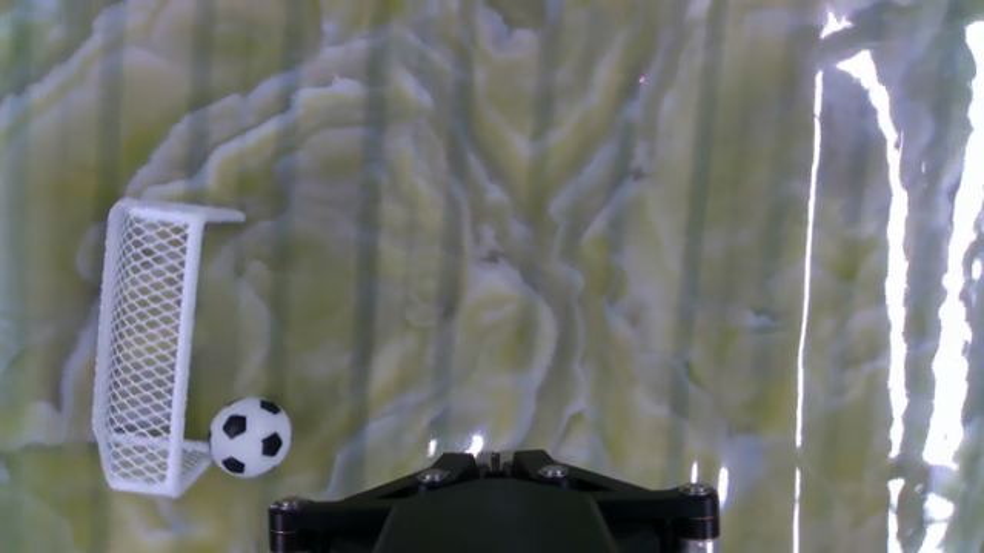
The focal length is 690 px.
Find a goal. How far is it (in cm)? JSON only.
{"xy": [156, 461], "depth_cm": 28.8}
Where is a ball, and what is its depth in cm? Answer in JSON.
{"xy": [251, 423], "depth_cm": 30.5}
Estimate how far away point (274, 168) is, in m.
0.328
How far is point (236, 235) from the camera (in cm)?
33.0
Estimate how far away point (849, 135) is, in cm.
34.5
